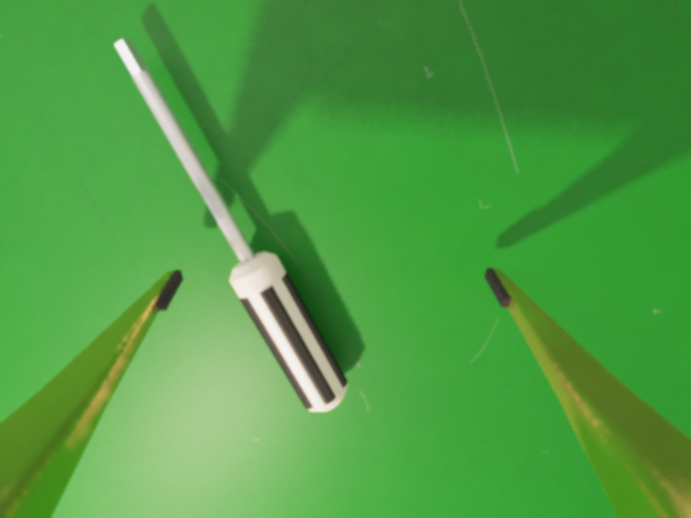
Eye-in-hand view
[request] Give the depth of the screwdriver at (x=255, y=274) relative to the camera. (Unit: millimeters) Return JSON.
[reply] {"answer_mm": 127}
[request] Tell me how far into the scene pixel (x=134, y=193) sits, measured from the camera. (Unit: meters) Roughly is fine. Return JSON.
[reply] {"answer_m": 0.14}
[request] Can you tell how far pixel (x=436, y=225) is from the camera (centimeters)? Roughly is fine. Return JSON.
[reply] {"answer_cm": 14}
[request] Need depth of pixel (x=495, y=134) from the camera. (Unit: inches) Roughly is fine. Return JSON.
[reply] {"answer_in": 5}
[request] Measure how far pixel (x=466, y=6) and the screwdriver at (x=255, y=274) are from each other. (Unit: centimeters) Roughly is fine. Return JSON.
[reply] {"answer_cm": 11}
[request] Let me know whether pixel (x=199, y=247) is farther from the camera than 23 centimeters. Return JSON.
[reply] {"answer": false}
